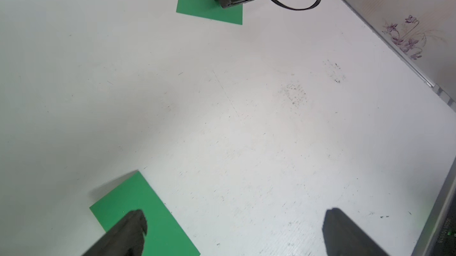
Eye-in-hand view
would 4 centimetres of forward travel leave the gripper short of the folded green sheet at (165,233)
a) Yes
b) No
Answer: a
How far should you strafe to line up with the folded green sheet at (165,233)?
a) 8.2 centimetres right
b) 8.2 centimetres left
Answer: b
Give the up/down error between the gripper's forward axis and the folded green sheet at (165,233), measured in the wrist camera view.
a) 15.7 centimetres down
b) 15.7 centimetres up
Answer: a
